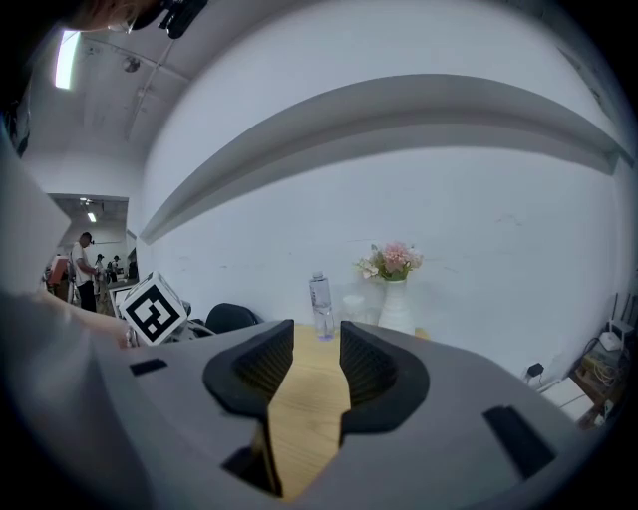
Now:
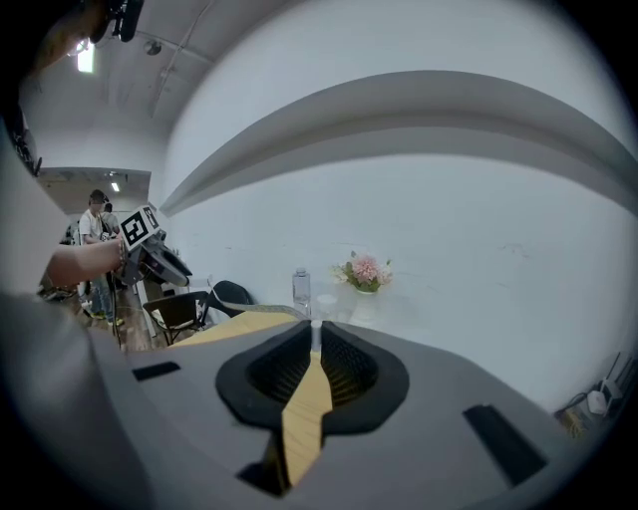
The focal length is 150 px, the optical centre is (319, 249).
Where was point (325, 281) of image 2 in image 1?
[344, 282]
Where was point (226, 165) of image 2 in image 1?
[215, 179]
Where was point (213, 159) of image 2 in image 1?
[202, 172]
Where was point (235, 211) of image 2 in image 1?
[229, 225]
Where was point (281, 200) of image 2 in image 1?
[283, 206]
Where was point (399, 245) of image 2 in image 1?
[414, 233]
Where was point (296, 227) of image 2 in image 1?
[304, 231]
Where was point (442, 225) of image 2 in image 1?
[448, 209]
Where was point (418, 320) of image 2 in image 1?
[443, 302]
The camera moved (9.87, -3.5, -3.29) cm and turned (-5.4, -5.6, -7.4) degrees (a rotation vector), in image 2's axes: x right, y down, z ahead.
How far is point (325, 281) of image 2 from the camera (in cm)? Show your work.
In image 1: (344, 282)
Lens distortion: small
Corrected for the turn = (344, 282) rotated by (5.4, 5.6, 7.4) degrees = (355, 272)
Shift in x = 355 - 325 = 30 px
Pixels from centre = 355 - 319 = 36 px
Depth = (focal length × move right - pixels from centre × move ahead) / shift = (150 × 9.87 - 36 × (-3.29)) / 30 = (1480.5 - (-118.44)) / 30 = 1598.94 / 30 = 53.3 cm
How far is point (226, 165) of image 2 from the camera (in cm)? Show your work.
In image 1: (215, 179)
Lens distortion: too large to triangulate
Estimated depth ≈ 76.0 cm
